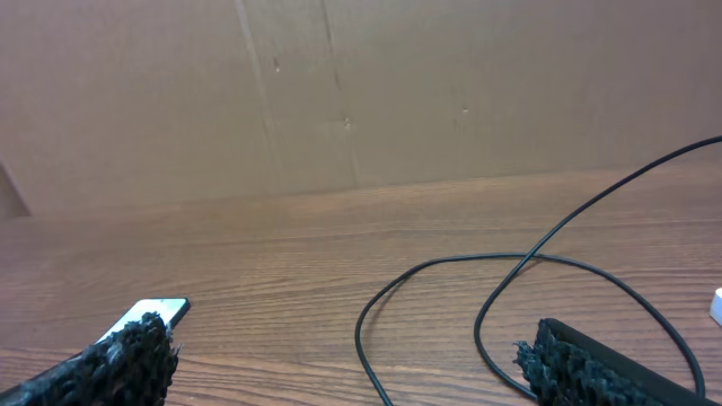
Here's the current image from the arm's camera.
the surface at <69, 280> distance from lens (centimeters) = 55
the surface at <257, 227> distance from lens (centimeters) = 59
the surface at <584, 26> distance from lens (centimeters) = 49
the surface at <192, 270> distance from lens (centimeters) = 51
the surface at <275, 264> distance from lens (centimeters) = 48
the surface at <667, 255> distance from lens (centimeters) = 36
